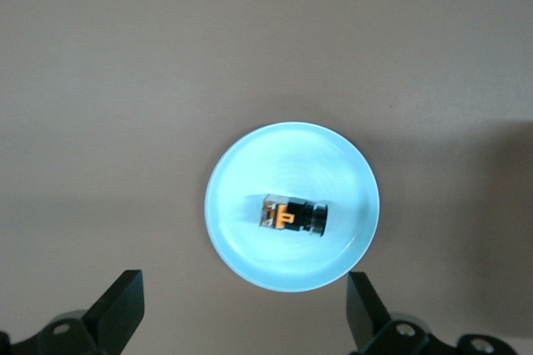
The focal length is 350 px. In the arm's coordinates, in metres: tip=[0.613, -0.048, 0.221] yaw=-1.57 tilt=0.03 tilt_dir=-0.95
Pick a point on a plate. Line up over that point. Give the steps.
Plate: pixel (246, 250)
Where the gripper would land: (253, 201)
Gap right in the image ≈ -0.010 m
Gap up in the image ≈ -0.055 m
Image right, in the arm's axes = (cos(yaw), sin(yaw)) = (cos(-1.57), sin(-1.57)) = (0.001, -1.000)
Image up, in the arm's axes = (-sin(yaw), cos(yaw)) = (1.000, 0.001)
Move = gap right × image right + gap up × image up = -0.010 × (0.001, -1.000) + (-0.055) × (1.000, 0.001) = (-0.055, 0.010) m
New position = tip + move = (0.613, -0.048) + (-0.055, 0.010) = (0.558, -0.038) m
Length of the move = √((-0.055)² + 0.010²) = 0.056 m
Lined up before moving (within 0.02 m)? 0.056 ≥ 0.02, so no
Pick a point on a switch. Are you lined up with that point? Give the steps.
Switch: pixel (290, 215)
Where the gripper would land: (253, 201)
Gap right in the image ≈ 0.037 m
Gap up in the image ≈ -0.009 m
Image right, in the arm's axes = (cos(yaw), sin(yaw)) = (cos(-1.57), sin(-1.57)) = (0.001, -1.000)
Image up, in the arm's axes = (-sin(yaw), cos(yaw)) = (1.000, 0.001)
Move = gap right × image right + gap up × image up = 0.037 × (0.001, -1.000) + (-0.009) × (1.000, 0.001) = (-0.009, -0.037) m
New position = tip + move = (0.613, -0.048) + (-0.009, -0.037) = (0.604, -0.085) m
Length of the move = √((-0.009)² + (-0.037)²) = 0.038 m
Lined up (within 0.02 m)? 0.038 ≥ 0.02, so no
